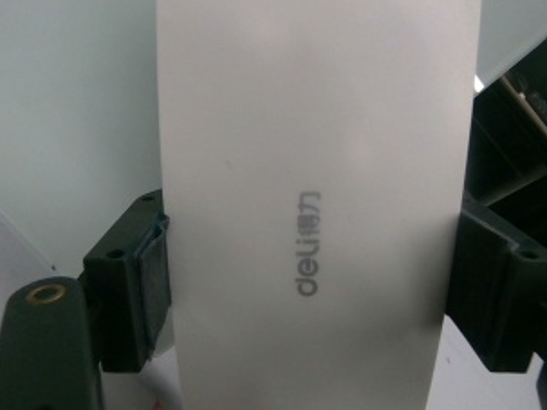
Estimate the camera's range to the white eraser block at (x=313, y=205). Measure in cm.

8.5 cm

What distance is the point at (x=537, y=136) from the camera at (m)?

1.045 m

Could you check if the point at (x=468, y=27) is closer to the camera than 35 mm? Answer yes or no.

no

